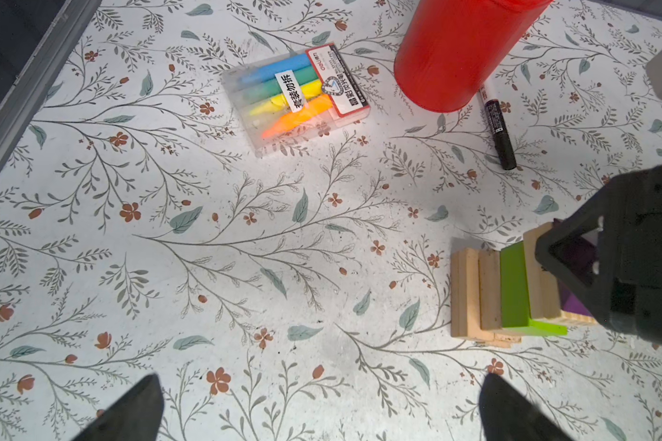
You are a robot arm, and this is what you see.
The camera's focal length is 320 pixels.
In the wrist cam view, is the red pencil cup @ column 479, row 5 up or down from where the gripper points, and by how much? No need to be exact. up 0.11 m
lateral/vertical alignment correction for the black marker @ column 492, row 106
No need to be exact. right 0.21 m / up 0.02 m
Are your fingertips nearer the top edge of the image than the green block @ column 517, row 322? no
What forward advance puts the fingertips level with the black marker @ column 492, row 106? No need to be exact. about 0.33 m
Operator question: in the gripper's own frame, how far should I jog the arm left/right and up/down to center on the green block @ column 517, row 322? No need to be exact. right 0.15 m / down 0.08 m
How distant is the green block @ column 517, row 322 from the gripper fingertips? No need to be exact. about 0.20 m
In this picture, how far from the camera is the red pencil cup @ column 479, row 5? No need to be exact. about 0.28 m
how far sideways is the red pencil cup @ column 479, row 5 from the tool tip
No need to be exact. right 0.14 m
